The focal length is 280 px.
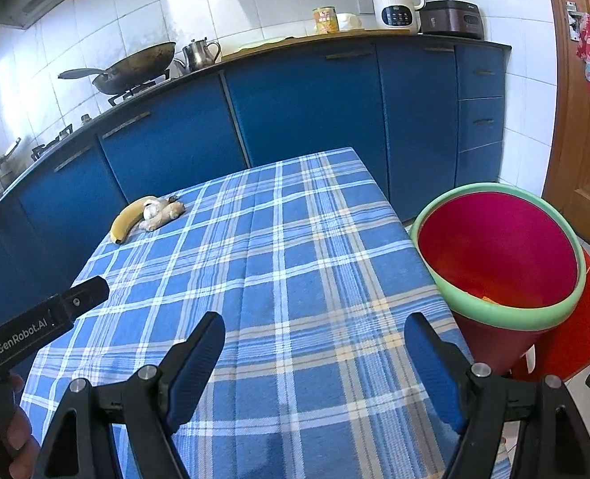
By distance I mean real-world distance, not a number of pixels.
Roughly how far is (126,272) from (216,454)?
31.3 cm

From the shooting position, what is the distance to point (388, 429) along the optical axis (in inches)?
5.42

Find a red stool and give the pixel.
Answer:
[583, 326]

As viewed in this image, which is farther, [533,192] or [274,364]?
[533,192]

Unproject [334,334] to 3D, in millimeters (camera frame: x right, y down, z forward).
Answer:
(31, 77, 210)

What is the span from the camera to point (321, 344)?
0.20 metres

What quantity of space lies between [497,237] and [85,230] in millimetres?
1036

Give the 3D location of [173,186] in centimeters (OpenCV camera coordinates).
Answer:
(-34.8, -15.1, 71.9)

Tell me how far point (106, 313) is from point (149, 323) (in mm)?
97

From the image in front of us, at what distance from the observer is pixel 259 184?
466 mm

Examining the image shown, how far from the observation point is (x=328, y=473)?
12.3 cm

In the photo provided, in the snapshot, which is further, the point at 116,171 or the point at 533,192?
the point at 533,192

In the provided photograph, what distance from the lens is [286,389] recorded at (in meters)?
0.18

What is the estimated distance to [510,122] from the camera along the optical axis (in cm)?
94.0

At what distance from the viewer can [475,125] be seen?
93.0cm

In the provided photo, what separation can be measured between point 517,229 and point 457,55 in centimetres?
84.1

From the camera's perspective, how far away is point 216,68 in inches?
22.98

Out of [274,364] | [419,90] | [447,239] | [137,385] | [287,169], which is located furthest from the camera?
[419,90]
